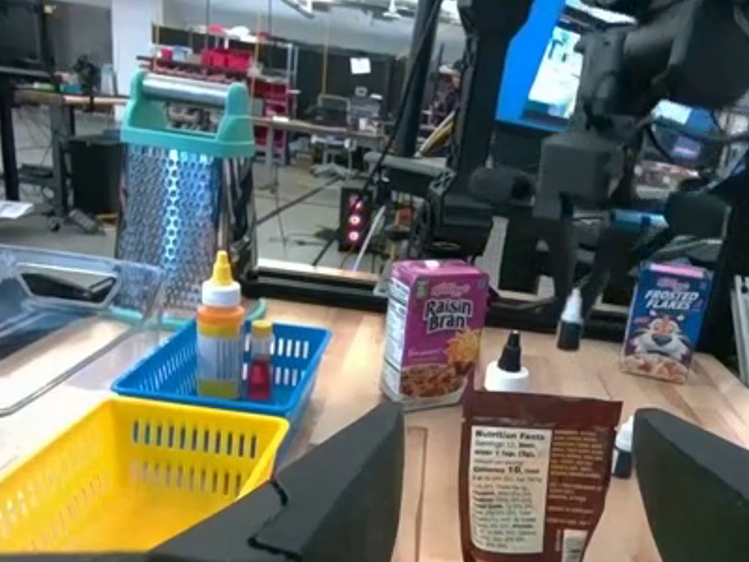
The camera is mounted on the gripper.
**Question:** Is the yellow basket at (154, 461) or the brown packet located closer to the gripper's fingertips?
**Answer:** brown packet

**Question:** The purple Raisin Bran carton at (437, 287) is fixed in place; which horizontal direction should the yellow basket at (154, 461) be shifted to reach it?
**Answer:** right

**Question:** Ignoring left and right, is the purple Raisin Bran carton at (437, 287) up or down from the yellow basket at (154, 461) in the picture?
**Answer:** up

